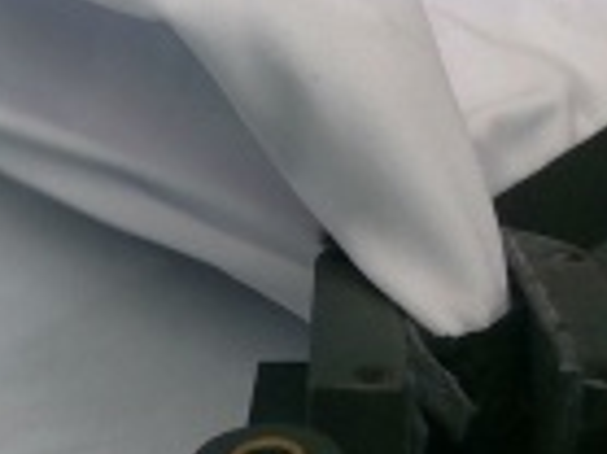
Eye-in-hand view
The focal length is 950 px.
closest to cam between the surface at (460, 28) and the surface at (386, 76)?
surface at (386, 76)

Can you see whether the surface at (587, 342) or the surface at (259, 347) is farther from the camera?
surface at (259, 347)

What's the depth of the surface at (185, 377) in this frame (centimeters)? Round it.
12

